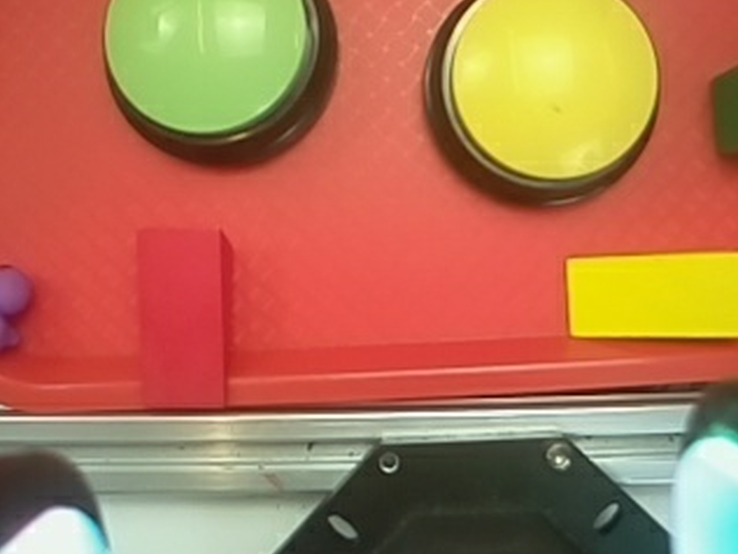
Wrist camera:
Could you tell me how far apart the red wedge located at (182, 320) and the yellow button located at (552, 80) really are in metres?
0.16 meters
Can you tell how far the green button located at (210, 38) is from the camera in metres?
0.26 meters
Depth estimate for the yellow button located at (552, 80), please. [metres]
0.26 meters
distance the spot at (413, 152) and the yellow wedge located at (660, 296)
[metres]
0.11 meters
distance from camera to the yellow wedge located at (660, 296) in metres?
0.28 meters
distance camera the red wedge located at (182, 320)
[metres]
0.28 meters
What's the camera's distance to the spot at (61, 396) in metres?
0.29 meters
